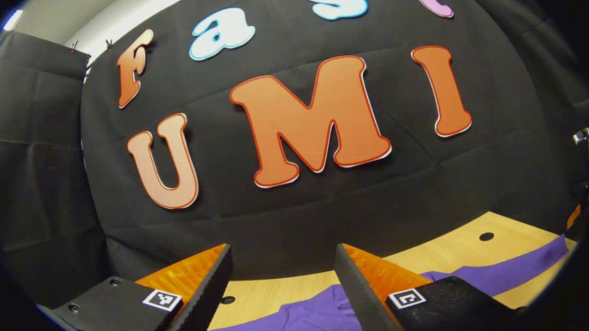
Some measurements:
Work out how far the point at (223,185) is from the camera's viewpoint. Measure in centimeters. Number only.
28.4

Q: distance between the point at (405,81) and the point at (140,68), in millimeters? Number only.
434

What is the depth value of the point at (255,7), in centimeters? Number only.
23.5

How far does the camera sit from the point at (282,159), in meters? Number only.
0.262

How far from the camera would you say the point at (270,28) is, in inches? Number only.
9.3

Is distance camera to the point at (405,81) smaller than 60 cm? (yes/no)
Yes.

